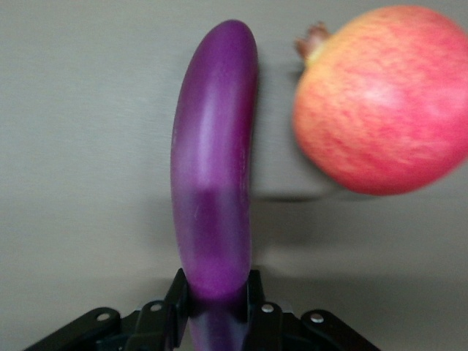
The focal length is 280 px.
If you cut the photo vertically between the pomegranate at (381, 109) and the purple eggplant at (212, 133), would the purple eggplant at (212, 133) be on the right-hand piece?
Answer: No.
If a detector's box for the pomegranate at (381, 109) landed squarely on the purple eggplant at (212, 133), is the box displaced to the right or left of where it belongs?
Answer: Left.
